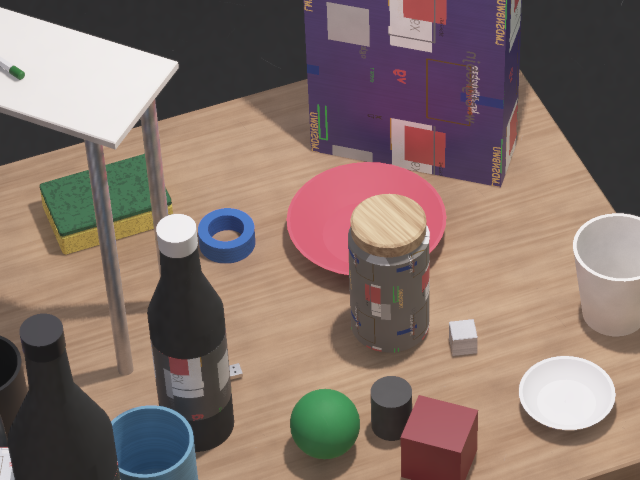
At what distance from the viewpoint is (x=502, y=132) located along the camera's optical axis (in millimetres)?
2056

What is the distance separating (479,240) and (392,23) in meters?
0.21

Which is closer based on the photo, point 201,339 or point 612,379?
point 201,339

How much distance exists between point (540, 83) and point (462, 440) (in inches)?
61.48

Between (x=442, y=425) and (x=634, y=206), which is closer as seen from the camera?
(x=442, y=425)

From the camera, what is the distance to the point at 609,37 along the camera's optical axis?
11.175 ft

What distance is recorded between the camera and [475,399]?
1936 mm

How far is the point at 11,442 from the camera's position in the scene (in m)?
1.67

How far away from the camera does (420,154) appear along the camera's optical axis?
210.7 centimetres

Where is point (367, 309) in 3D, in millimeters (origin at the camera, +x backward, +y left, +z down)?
(-1937, -39, 57)

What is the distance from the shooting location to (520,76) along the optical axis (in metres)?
2.21

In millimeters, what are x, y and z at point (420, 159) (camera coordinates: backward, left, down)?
(-2111, -91, -73)

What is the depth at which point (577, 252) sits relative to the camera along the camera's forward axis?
1.94 metres

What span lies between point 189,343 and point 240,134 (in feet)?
1.30

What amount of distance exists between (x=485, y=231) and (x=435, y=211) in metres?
0.05

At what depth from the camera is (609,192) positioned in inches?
125.47

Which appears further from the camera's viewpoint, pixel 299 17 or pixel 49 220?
pixel 299 17
